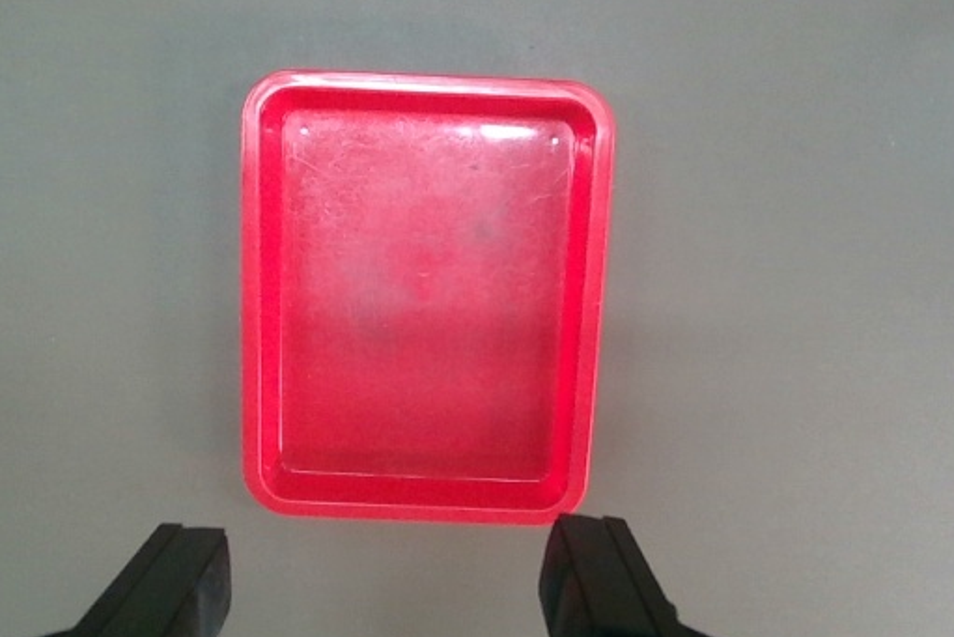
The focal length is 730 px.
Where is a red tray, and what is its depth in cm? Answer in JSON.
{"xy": [426, 210], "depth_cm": 54.8}
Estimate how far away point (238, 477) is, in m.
0.59
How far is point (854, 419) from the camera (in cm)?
57.3
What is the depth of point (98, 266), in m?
0.56
